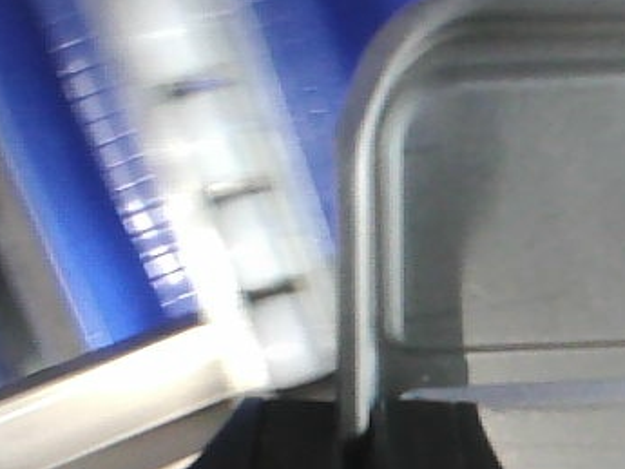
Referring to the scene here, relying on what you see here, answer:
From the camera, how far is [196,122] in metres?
0.279

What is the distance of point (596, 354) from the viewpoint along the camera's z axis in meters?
0.130

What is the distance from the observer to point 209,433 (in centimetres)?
28.1

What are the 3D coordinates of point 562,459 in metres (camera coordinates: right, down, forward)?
(0.038, 0.034, 0.134)

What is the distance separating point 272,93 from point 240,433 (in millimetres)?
201

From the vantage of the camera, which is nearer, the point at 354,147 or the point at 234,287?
the point at 354,147

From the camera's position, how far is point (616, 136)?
12.3cm

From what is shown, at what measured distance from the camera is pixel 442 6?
107 mm

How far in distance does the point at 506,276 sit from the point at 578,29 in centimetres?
3.5

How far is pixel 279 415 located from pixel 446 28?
5.1 cm

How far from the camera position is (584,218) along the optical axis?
12.6 centimetres

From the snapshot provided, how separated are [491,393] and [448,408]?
0.083 ft

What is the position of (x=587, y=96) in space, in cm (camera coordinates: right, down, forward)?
(3.7, -1.8, 11.9)

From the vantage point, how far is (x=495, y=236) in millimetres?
125

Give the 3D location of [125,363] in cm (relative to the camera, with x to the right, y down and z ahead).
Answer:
(-6.2, 4.2, 29.6)

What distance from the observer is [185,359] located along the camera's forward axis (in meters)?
0.290

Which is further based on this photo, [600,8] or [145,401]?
[145,401]

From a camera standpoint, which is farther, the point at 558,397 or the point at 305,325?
the point at 305,325

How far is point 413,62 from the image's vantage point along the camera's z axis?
0.364 feet
